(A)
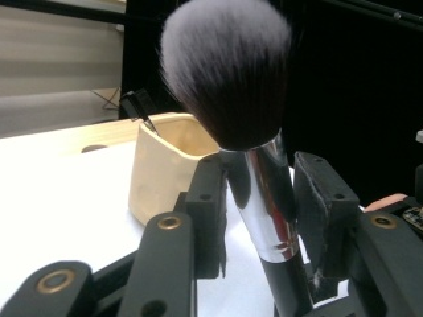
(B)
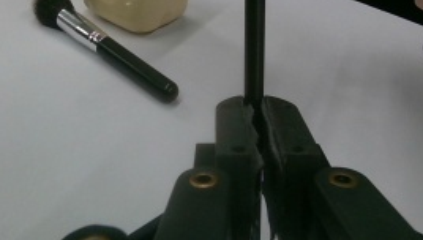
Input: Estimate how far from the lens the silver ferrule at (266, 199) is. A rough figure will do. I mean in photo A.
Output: 4 inches
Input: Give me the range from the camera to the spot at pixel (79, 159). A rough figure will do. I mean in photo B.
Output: 8 inches
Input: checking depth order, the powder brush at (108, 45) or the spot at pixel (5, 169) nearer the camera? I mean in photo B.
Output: The spot at pixel (5, 169)
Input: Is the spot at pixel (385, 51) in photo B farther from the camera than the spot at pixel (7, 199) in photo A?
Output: Yes
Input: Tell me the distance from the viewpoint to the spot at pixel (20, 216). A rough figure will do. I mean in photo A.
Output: 11 inches
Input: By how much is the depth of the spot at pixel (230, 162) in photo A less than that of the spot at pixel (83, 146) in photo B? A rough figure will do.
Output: 5 inches
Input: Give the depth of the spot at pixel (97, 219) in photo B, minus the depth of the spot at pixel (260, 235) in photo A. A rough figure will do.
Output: 3 inches
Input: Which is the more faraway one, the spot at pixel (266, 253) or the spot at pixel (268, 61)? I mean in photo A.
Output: The spot at pixel (266, 253)
